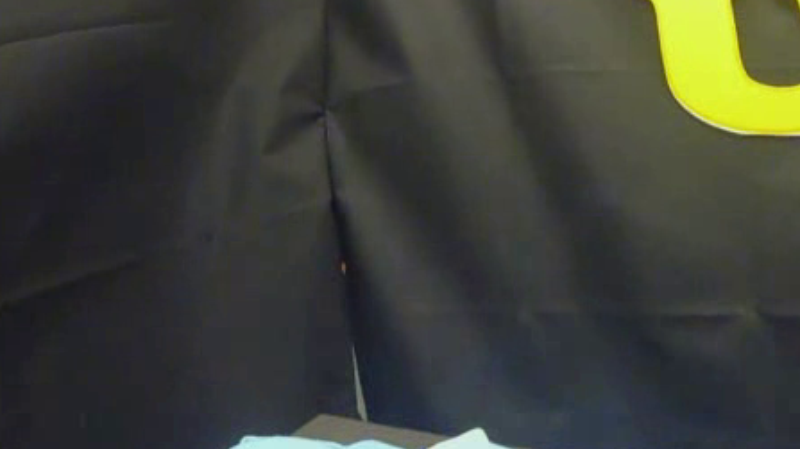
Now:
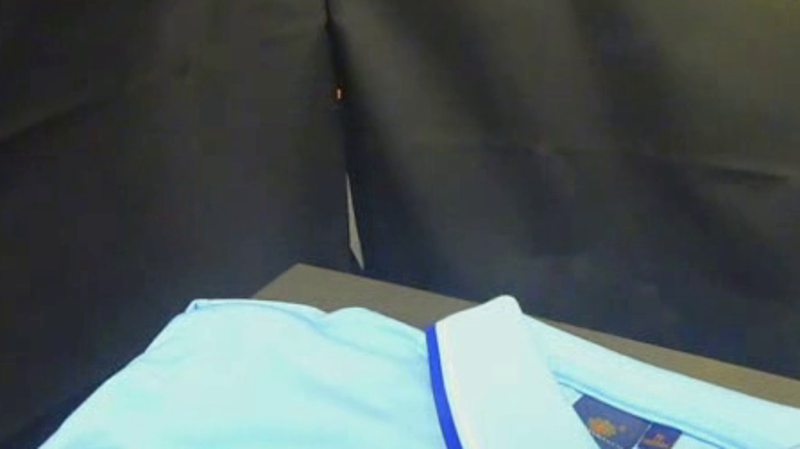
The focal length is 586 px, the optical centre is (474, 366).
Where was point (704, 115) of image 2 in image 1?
[658, 267]
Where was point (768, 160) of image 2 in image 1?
[719, 300]
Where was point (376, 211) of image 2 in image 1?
[380, 378]
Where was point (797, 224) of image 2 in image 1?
[751, 354]
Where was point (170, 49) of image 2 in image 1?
[199, 221]
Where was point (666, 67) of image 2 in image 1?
[621, 227]
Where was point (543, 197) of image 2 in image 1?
[524, 354]
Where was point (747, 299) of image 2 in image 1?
[716, 429]
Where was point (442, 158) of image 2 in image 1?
[434, 323]
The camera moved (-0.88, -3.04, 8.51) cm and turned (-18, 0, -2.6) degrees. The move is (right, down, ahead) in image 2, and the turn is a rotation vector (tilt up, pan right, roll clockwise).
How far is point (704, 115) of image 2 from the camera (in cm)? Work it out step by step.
In image 1: (658, 267)
Lens distortion: too large to triangulate
Depth: about 60.9 cm
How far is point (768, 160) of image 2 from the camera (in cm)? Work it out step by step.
In image 1: (719, 300)
Lens distortion: too large to triangulate
Depth: about 61.1 cm
